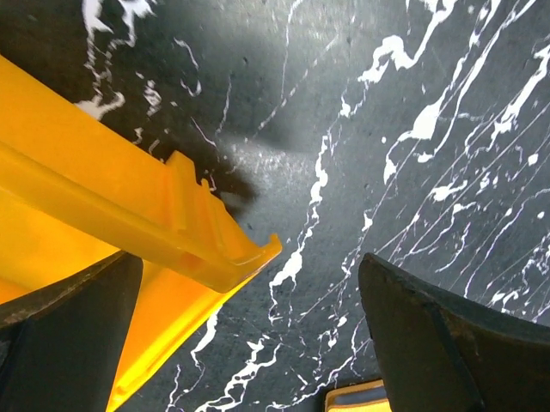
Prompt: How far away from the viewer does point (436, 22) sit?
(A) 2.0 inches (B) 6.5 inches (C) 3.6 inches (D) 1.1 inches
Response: B

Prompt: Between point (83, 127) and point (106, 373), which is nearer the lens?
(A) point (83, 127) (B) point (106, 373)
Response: B

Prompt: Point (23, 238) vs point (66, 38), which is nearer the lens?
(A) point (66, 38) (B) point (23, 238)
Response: A

